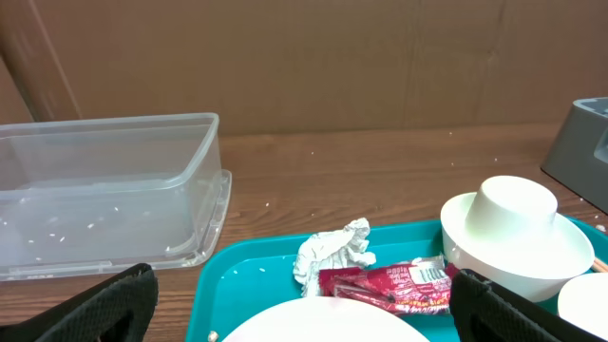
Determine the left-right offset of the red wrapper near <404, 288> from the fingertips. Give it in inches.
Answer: 3.5 to the right
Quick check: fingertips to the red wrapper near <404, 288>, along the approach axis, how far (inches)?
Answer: 5.0
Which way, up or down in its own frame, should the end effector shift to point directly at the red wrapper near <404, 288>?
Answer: down
